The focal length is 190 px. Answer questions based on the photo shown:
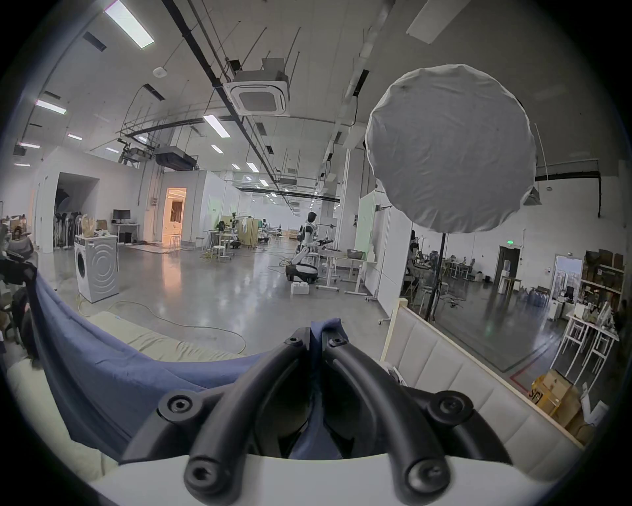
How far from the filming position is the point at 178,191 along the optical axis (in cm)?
565.1

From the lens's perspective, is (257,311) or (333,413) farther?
(257,311)

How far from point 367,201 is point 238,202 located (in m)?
5.031

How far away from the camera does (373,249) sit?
150.15 inches

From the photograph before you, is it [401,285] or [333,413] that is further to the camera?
[401,285]

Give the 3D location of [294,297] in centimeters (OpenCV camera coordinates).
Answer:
(-37.8, 76.2, 320.8)

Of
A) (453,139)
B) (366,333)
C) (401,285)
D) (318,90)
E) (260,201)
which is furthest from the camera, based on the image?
(260,201)

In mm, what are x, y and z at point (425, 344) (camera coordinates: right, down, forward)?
(450, 371, 627)

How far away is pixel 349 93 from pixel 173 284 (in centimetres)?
517.9

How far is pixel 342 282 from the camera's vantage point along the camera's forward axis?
14.569ft

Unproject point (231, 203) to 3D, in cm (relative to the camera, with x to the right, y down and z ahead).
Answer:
(-331.1, -194.9, 668.5)

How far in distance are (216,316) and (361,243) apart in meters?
3.059

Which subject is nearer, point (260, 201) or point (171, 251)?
point (171, 251)

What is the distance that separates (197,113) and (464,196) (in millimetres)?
5676

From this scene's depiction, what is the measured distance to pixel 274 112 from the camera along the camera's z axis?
2719 millimetres

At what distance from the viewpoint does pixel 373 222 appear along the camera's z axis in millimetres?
3591

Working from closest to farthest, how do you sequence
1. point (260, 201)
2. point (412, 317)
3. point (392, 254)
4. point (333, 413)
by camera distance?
point (333, 413)
point (412, 317)
point (392, 254)
point (260, 201)

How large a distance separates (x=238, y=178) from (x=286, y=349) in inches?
311.84

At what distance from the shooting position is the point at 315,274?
391.7 centimetres

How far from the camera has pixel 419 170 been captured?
708mm

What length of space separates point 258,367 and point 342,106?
496.7 centimetres

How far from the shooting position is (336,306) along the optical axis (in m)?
2.984

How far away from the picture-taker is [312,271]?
393.9 cm
